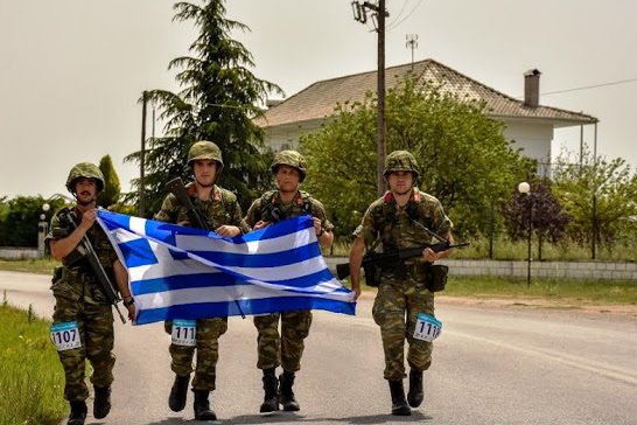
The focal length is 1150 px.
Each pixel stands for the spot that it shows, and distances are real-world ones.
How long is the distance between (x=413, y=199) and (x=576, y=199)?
29.0m

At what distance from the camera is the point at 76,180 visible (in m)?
8.56

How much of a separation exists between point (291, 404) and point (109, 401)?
143 cm

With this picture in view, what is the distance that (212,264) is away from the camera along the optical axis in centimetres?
901

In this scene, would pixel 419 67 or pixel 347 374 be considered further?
pixel 419 67

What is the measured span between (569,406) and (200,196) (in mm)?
3409

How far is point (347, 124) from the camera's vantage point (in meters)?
39.3

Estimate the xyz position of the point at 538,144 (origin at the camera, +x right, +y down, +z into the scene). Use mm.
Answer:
(13081, -4060, 68592)

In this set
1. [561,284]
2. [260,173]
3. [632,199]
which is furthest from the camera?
[260,173]

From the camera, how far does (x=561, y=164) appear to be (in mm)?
48988

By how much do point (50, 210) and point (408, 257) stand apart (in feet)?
184

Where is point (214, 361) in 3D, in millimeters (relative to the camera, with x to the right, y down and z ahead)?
(-783, 1116, 8670)

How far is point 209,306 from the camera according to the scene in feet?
29.2

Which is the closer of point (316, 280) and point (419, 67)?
point (316, 280)

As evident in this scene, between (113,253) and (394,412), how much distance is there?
2477 mm

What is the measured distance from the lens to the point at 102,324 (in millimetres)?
8517

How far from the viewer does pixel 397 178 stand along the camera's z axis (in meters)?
9.01

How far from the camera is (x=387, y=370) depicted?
8868 millimetres

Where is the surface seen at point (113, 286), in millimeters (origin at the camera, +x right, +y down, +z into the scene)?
(-1560, 564, 8795)

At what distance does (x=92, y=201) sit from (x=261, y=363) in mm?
1851

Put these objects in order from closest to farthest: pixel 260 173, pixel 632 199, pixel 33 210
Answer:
pixel 632 199 → pixel 260 173 → pixel 33 210

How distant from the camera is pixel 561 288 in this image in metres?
28.5

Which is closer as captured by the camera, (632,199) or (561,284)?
(561,284)
